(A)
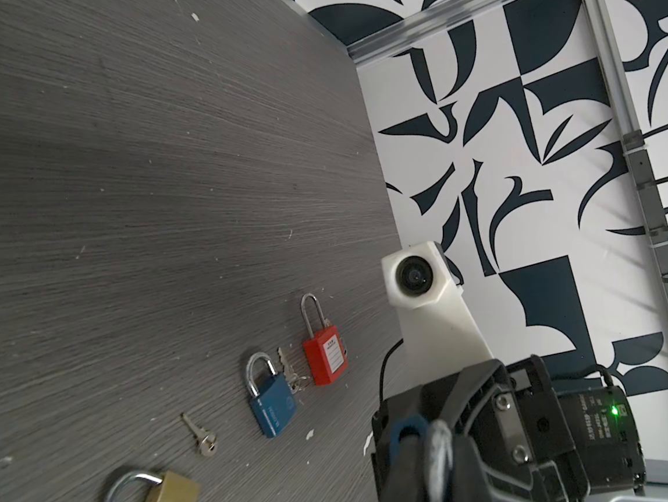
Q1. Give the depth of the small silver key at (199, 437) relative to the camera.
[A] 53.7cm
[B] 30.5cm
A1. B

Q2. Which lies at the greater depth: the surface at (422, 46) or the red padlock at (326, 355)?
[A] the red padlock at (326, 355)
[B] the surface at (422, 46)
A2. B

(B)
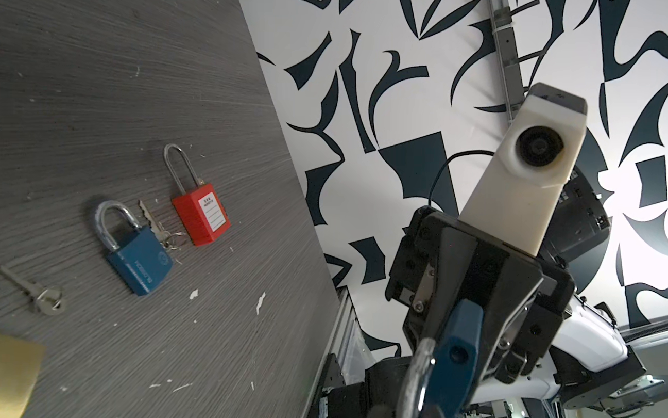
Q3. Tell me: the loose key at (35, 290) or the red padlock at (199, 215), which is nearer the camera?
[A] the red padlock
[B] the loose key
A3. B

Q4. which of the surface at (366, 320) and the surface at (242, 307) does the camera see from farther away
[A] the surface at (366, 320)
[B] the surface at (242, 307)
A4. A

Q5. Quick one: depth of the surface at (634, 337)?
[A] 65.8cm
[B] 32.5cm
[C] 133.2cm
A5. A

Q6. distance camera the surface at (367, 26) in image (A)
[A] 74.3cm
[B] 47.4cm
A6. A

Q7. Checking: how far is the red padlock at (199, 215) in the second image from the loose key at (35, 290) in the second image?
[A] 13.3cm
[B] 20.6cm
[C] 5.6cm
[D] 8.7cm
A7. A

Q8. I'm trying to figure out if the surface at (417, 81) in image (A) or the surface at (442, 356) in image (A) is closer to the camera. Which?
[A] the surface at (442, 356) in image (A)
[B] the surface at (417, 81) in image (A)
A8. A

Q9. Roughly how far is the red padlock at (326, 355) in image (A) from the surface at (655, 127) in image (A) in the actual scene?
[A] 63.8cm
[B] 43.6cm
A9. A

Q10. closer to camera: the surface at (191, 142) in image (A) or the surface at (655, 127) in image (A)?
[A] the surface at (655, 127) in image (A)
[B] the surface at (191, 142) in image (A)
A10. B

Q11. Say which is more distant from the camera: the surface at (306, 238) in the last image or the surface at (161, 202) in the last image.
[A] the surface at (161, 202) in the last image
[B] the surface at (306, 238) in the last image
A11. B

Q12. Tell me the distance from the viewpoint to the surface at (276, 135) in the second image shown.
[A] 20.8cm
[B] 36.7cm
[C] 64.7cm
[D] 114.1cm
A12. C

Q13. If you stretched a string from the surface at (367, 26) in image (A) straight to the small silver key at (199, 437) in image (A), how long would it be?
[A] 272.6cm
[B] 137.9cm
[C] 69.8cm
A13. C

